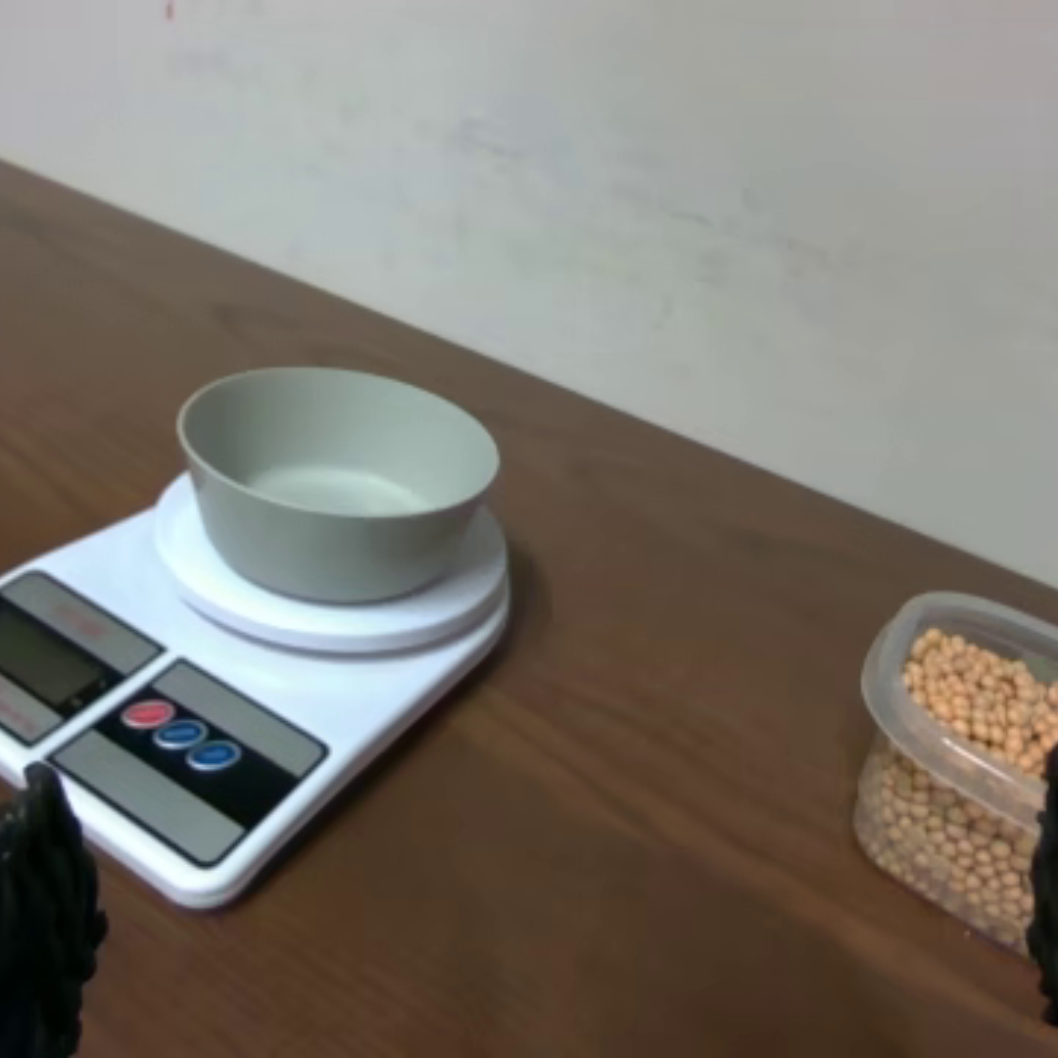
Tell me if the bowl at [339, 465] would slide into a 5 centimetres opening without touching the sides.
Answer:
No.
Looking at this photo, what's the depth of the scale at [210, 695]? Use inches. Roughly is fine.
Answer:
Roughly 13 inches.
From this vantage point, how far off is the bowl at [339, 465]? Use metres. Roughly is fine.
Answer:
Roughly 0.42 metres.
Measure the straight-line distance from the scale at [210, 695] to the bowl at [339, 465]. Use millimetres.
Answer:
Roughly 128 millimetres.
